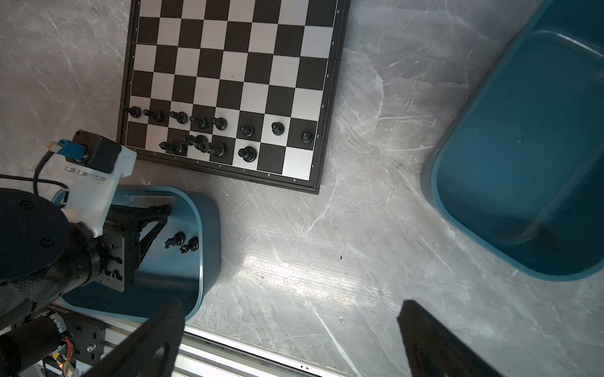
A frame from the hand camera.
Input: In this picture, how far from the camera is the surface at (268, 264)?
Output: 32 centimeters.
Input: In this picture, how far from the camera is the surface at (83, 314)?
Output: 38 centimeters.
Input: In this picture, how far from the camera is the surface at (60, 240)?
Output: 14 centimeters.
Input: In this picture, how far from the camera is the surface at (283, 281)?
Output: 32 centimeters.
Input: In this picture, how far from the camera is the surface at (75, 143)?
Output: 19 centimeters.
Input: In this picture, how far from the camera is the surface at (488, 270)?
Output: 28 centimeters.
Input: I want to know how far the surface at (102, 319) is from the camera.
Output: 37 centimeters.
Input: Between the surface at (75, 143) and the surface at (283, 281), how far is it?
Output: 27 centimeters.
